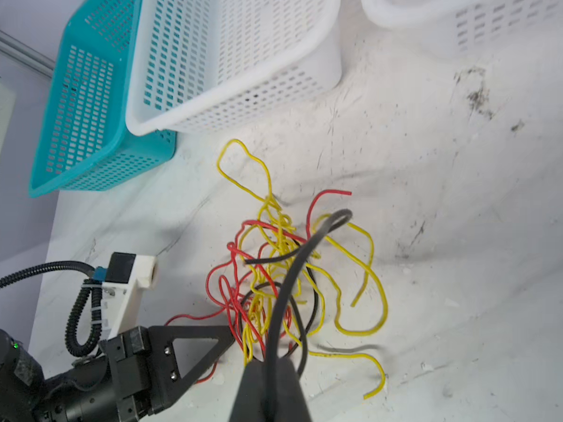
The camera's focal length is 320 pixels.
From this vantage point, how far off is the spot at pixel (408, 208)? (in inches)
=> 10.6 in.
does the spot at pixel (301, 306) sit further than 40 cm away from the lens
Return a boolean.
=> False
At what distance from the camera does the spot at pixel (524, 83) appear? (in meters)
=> 0.245 m.
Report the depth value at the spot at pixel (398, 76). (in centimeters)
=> 30.1 cm.
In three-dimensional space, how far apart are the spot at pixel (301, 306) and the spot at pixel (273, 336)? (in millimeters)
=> 218 mm.
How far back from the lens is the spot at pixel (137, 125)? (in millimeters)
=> 339 mm.
